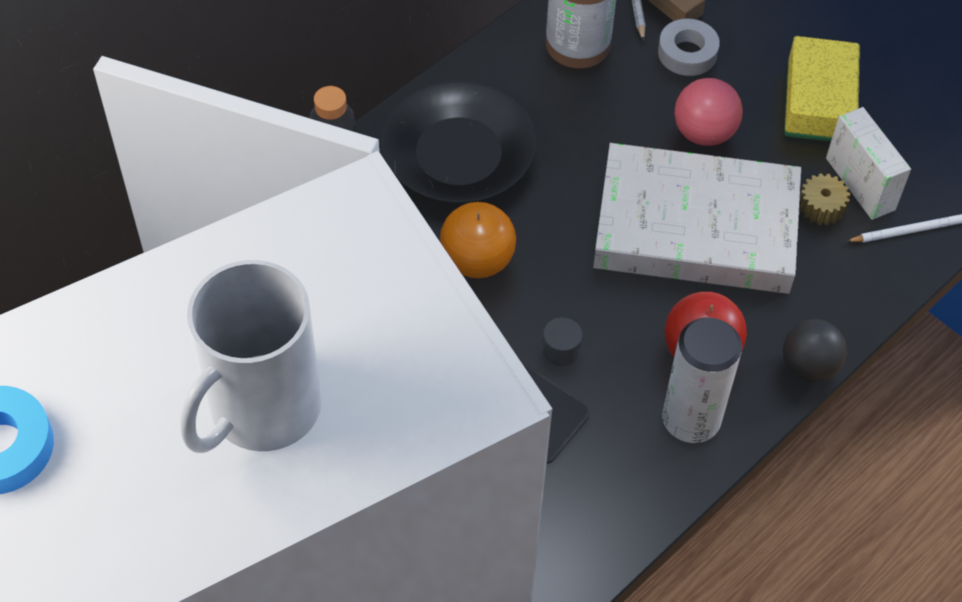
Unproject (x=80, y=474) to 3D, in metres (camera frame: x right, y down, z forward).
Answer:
(-0.260, 0.113, 1.070)

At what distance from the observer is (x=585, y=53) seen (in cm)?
168.7

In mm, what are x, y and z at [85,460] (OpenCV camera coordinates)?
(-259, 104, 1075)

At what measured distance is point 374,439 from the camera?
1.087m

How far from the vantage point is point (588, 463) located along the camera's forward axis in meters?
1.456

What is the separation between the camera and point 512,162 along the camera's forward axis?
162.2 centimetres

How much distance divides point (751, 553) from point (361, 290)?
1.175m

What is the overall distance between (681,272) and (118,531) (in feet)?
2.236

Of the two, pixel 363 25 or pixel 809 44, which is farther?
pixel 363 25

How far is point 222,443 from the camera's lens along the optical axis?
1.084 meters

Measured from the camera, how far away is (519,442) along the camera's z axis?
110.6 centimetres

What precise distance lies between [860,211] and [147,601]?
87.0 centimetres

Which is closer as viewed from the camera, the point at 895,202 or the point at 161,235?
the point at 161,235

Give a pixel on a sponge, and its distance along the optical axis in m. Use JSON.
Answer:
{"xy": [820, 86], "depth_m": 1.646}

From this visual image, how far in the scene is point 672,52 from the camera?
169.5cm

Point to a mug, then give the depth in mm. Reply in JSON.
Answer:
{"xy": [256, 387], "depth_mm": 1011}

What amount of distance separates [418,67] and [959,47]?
780mm

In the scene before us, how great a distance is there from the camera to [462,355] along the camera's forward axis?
112.3 centimetres

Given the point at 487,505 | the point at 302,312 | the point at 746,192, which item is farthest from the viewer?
the point at 746,192
